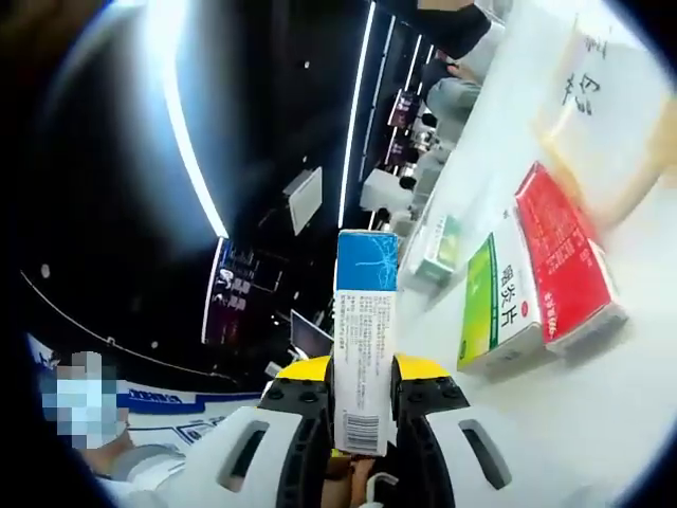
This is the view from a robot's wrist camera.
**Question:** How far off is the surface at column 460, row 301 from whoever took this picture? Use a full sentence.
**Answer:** In camera coordinates, the surface at column 460, row 301 has a depth of 26.7cm.

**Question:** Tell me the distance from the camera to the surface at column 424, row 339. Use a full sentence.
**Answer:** The range from the camera to the surface at column 424, row 339 is 34.5cm.

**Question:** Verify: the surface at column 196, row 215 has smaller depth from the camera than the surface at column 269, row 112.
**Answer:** Yes

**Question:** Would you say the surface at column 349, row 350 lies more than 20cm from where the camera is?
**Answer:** No

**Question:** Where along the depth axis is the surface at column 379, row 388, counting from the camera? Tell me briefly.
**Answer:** The surface at column 379, row 388 sits 9.6cm from the camera.

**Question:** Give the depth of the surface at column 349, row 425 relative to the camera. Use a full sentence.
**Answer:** The z-distance from the camera to the surface at column 349, row 425 is 9.1cm.

